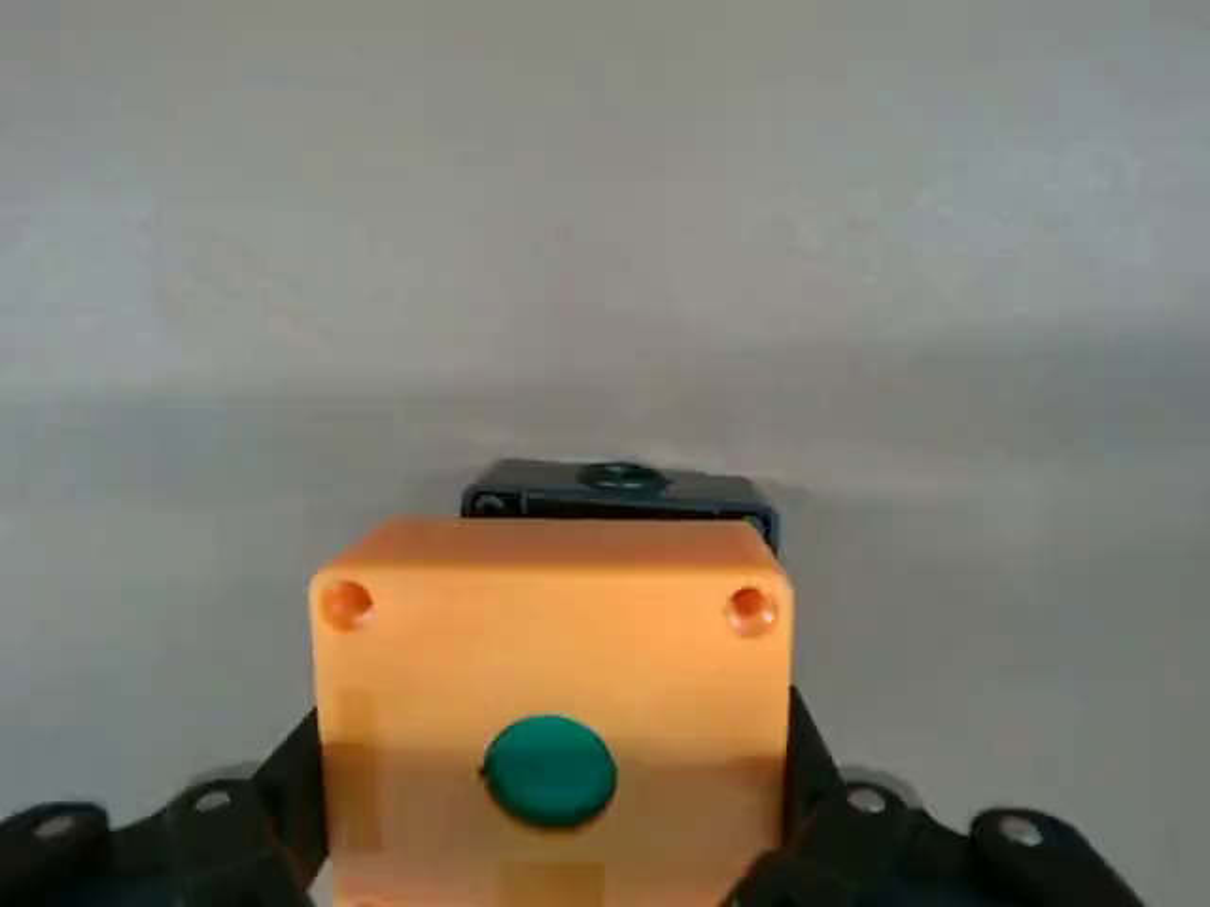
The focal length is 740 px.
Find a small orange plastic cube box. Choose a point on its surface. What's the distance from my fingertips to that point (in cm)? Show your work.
Where the fingertips would meet: pixel (569, 701), depth ≈ 15.6 cm
Small orange plastic cube box: pixel (645, 633), depth ≈ 11.2 cm
Forward = object depth − fingertip depth = 11.2 − 15.6 = -4.4 cm
Right of the fingertips ≈ 1.4 cm
Down from the fingertips ≈ -2.5 cm
Distance = √(forward² + right² + down²) = √((-4.4)² + 1.4² + (-2.5)²) = 5.3 cm
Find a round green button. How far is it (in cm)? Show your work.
Location: (549, 770)
Edges: (483, 771), (615, 771)
Apparent size = 615 − 483 = 132 px
True size ≈ 2.1 cm
Distance from the camera = focal length × true size ÷ apparent size = 740 × 2.1 ÷ 132 = 11.8 cm
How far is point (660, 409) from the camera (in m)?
0.186
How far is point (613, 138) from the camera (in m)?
0.175
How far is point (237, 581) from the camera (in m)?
0.198
